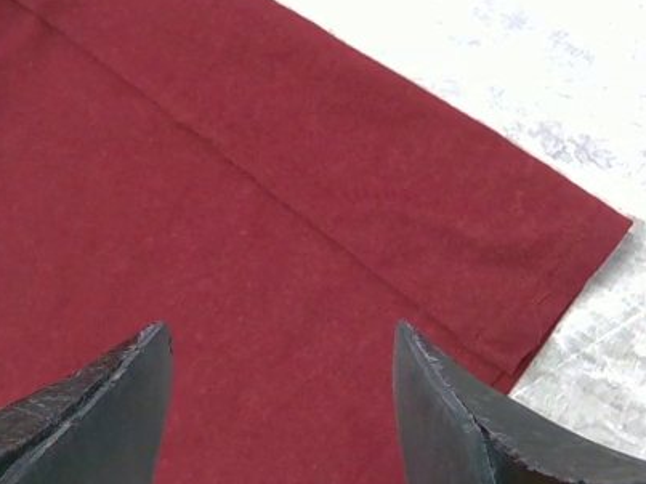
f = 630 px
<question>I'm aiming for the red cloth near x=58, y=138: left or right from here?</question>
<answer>left</answer>
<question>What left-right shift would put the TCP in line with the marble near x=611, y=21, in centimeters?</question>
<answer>right by 14.2 centimeters</answer>
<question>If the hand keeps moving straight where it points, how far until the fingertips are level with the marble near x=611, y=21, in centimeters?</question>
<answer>approximately 18.0 centimeters</answer>
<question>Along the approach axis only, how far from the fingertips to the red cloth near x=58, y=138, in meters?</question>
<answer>approximately 0.174 meters</answer>
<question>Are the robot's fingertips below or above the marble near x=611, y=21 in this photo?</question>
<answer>below</answer>
